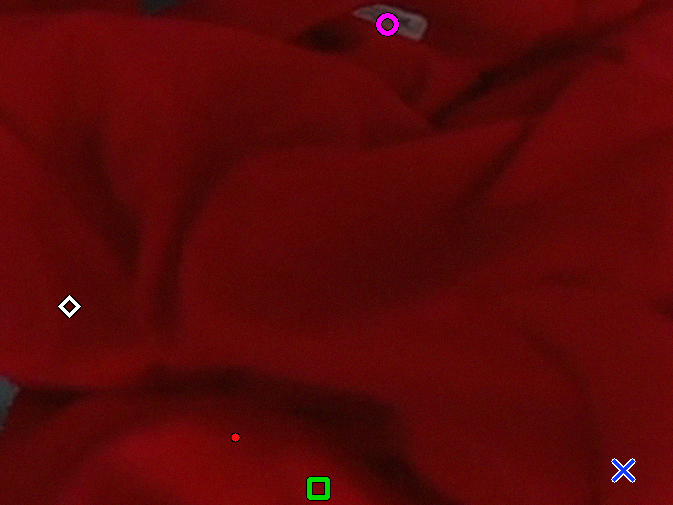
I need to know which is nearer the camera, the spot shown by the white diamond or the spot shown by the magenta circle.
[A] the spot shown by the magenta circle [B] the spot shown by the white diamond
B
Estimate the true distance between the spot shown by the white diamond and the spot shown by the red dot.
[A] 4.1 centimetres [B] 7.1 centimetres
A
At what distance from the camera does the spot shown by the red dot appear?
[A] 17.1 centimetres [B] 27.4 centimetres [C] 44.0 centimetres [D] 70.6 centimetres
A
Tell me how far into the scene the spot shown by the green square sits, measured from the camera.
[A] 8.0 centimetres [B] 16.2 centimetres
B
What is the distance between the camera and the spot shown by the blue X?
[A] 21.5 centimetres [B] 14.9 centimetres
B
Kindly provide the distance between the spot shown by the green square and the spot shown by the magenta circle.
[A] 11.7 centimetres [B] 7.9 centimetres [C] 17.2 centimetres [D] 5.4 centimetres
A
